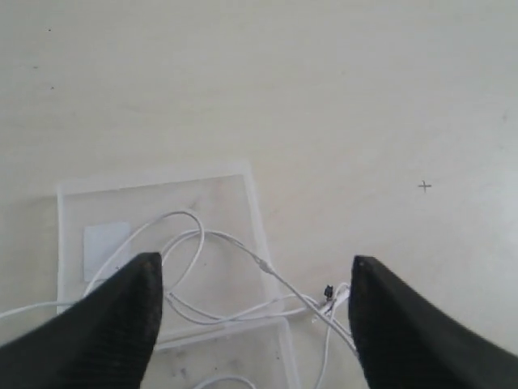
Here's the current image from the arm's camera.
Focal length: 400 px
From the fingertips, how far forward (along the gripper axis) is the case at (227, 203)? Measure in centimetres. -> It's 12.8 centimetres.
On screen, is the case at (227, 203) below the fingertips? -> No.
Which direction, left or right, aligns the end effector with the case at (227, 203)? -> From what I can see, left.
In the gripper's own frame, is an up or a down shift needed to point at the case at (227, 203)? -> It's down.
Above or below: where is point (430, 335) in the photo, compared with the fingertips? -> In the photo, point (430, 335) is below the fingertips.
